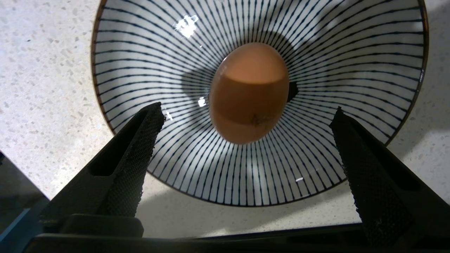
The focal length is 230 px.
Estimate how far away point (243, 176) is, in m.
0.193
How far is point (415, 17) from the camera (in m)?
0.108
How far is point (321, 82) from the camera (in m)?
0.149
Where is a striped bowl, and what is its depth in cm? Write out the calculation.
Location: (140, 45)
Edges: (99, 103), (412, 103)
Apparent size = 412 - 99 = 313 px
True size ≈ 18.5 cm
Distance = focal length * true size / apparent size = 230 * 18.5 / 313 = 13.6 cm
